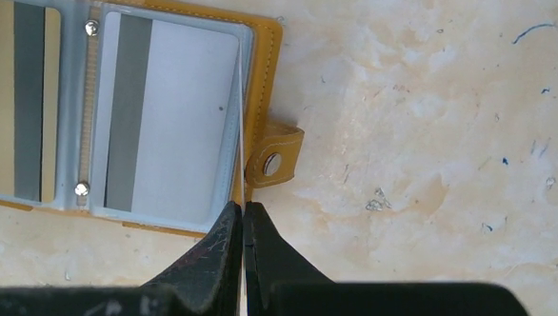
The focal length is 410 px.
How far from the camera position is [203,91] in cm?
16.9

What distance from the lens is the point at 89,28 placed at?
0.162 metres

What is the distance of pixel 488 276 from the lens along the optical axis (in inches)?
8.49

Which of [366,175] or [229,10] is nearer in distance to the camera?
[229,10]

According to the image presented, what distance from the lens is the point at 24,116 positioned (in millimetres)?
169

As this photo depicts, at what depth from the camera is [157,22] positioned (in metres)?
0.162

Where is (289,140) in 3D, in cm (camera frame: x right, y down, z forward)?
(0.4, -0.7, 17.6)

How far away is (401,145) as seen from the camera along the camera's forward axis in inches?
7.59

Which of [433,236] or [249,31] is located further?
[433,236]

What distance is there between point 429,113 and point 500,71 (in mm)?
35

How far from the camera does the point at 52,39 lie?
0.528ft

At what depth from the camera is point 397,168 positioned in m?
0.196

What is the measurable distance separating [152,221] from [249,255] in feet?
0.339

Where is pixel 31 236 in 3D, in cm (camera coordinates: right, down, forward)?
(-12.2, 3.9, 19.6)

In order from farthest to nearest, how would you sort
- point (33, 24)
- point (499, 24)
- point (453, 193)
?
point (453, 193), point (499, 24), point (33, 24)

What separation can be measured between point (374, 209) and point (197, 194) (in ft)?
0.279

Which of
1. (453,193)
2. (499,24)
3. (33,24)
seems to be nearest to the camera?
(33,24)

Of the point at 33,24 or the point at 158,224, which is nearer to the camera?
the point at 33,24

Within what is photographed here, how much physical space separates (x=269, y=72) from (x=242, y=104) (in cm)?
1.9

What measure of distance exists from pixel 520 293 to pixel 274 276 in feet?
0.633

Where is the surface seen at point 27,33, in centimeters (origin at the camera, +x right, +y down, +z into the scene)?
(-10.2, -5.0, 16.0)

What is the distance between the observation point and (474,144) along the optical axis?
19.5 cm

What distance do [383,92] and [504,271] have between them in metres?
0.115
